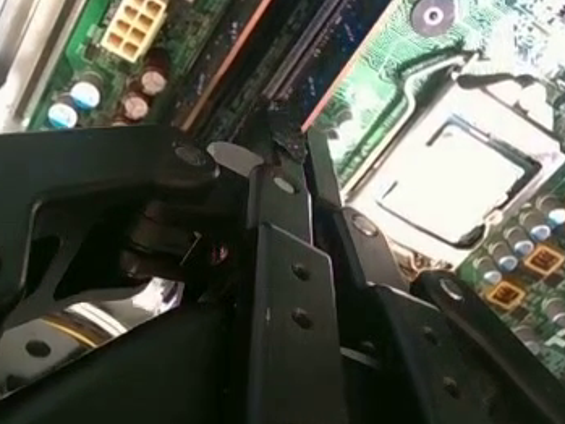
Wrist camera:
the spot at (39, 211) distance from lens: 8 centimetres
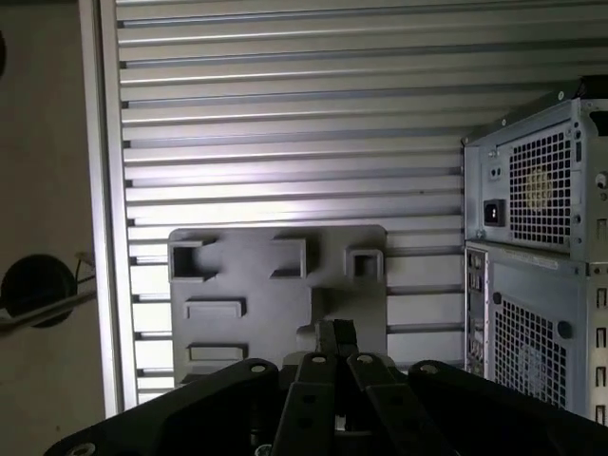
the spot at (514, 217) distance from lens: 30 centimetres
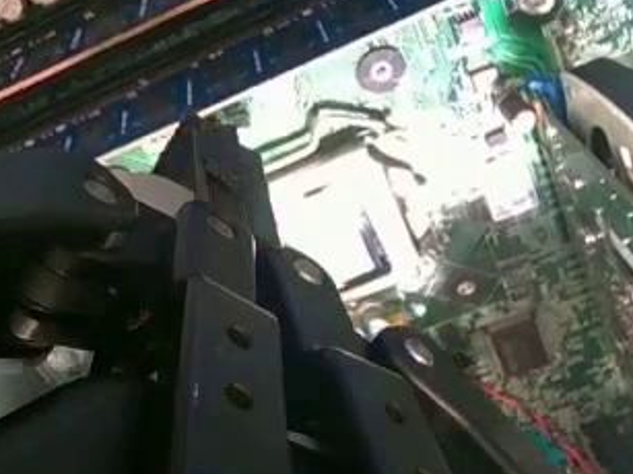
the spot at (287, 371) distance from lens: 11 centimetres
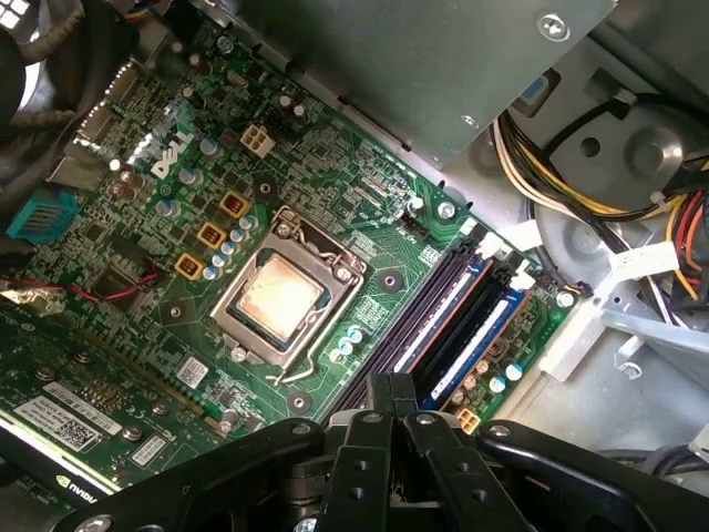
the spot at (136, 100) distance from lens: 21 centimetres
